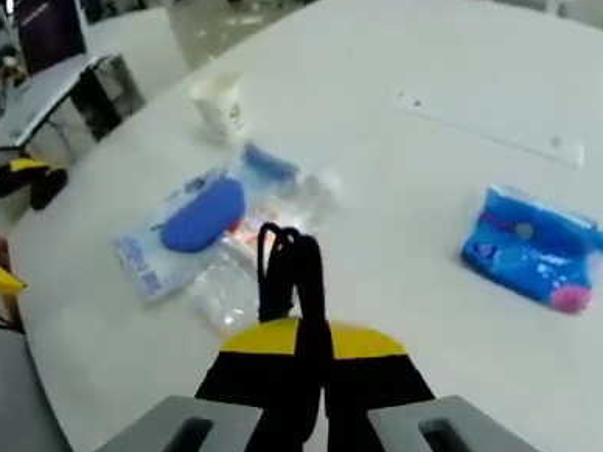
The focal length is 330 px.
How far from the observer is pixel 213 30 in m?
3.409

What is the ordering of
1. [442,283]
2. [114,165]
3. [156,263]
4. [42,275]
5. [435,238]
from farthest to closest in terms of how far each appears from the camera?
[114,165], [42,275], [156,263], [435,238], [442,283]

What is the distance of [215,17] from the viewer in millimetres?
3738

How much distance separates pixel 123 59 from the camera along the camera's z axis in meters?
1.525

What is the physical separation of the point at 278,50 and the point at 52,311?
0.623 metres

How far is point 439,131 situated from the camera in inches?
14.16

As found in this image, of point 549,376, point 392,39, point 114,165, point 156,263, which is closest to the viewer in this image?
point 549,376

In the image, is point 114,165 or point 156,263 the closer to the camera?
point 156,263

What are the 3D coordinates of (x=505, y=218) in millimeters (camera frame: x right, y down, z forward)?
(169, -1, 237)

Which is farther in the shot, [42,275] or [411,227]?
[42,275]

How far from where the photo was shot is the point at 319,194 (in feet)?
0.986

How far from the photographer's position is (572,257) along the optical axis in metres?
0.207

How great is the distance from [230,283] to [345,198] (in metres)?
0.142

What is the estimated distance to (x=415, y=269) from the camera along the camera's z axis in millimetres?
267

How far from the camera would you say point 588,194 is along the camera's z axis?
25.0 cm

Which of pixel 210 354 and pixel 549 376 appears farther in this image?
pixel 210 354

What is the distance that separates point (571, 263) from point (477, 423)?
0.796 ft

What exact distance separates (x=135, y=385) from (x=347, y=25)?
0.746 meters

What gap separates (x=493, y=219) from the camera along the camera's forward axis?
0.243 metres

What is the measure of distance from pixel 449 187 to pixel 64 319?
462mm

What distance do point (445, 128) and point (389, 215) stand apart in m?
0.149

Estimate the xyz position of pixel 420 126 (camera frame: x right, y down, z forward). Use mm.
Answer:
(146, -119, 372)

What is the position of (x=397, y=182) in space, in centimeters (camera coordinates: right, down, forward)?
(9.9, -4.4, 32.8)
